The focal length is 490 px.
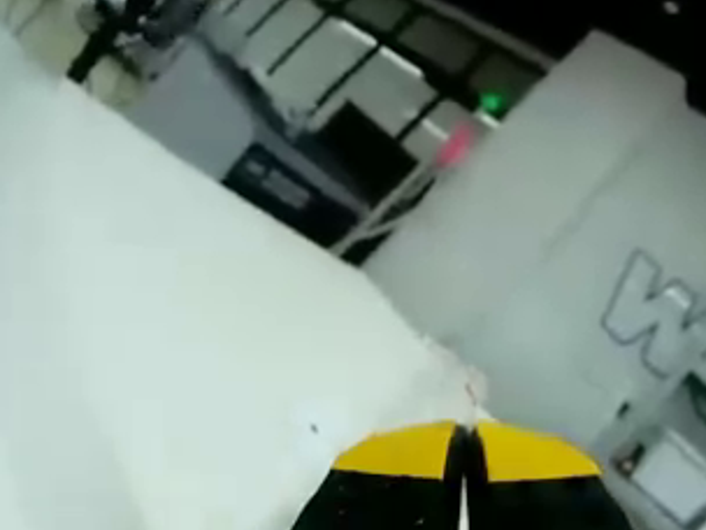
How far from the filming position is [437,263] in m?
2.754

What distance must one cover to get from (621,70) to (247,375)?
2.980 m

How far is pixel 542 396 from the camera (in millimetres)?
2425

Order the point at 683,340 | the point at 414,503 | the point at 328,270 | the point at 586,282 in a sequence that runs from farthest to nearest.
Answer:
the point at 586,282
the point at 683,340
the point at 328,270
the point at 414,503

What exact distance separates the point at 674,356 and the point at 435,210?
159.7 cm

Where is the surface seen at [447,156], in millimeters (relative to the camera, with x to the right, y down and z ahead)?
(535, -618, 2734)

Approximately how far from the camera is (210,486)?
275 millimetres

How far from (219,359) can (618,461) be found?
6.951 ft

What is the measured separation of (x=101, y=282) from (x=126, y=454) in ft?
0.497

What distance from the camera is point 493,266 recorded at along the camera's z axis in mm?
2591

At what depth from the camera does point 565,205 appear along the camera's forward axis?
2474 millimetres

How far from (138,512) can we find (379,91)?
4.425m

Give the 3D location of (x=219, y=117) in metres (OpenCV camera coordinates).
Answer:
(-0.663, -0.679, 2.235)

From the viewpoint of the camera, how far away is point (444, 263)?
8.973 ft

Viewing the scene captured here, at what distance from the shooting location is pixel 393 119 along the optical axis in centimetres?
412.8

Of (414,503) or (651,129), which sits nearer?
(414,503)

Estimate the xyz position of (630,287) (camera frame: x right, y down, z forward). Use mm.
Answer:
(1474, 156, 2346)

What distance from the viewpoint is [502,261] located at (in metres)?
2.577

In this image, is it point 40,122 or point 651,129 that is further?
point 651,129

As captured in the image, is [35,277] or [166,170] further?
[166,170]

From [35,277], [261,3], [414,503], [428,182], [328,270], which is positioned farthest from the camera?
[261,3]

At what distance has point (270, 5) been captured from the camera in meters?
5.339

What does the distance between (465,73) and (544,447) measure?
14.002 ft
